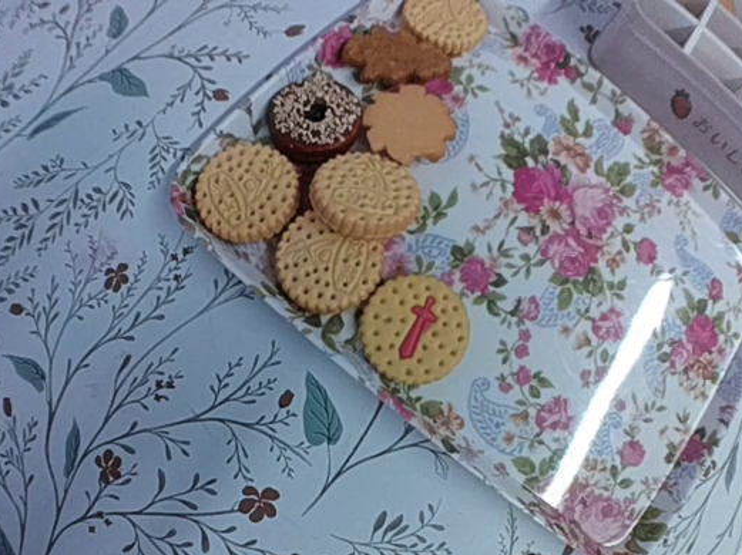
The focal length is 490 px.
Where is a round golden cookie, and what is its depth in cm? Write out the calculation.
Location: (413, 323)
Endpoints: (359, 330), (469, 330)
Apparent span = 469 - 359 = 110 px
True span ~ 4.8 cm
Depth = focal length * true span / apparent span = 490 * 4.8 / 110 = 21.4 cm
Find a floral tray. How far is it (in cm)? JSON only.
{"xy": [613, 278], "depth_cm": 23.3}
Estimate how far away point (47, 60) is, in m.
0.207
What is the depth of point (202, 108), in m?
0.218
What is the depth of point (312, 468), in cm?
20.7
